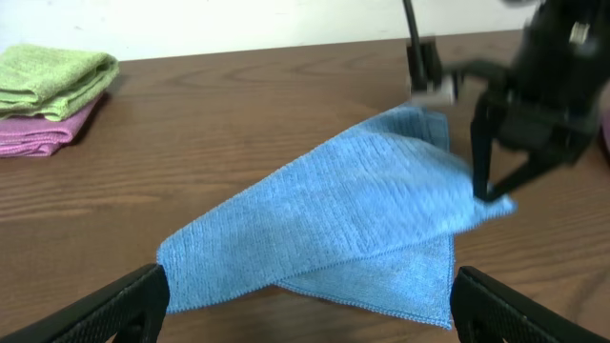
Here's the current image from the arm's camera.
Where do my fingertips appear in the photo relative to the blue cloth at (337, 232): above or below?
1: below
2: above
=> 1
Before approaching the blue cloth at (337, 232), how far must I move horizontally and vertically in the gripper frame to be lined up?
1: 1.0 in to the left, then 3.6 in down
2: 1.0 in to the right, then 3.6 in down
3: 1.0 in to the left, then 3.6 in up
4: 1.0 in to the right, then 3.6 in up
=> 2
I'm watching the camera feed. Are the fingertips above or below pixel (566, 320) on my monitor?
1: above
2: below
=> 1
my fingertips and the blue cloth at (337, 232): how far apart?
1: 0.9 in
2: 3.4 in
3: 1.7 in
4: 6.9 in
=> 4
